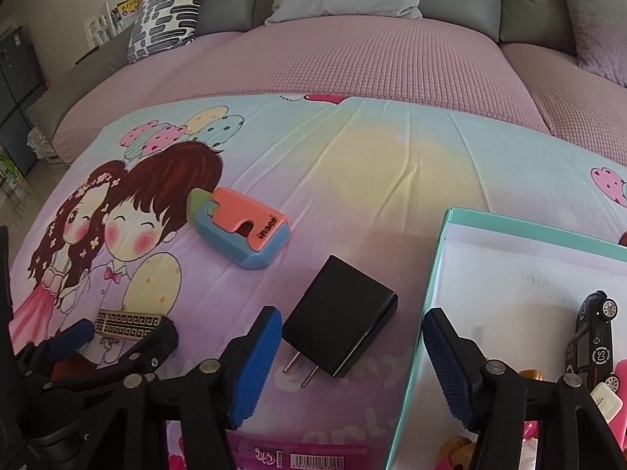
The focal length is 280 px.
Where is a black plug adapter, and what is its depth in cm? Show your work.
Location: (345, 307)
Endpoints: (297, 305), (364, 350)
Size in the image = √((364 - 297)² + (350 - 305)²) = 81 px
Real size ≈ 4.0 cm
Distance from the camera = focal length × real size / size in the image = 280 × 4.0 / 81 = 13.8 cm
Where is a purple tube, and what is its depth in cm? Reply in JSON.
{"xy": [252, 454], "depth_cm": 10.6}
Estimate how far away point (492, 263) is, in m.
0.16
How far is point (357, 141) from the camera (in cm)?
23.5
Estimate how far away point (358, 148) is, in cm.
23.0
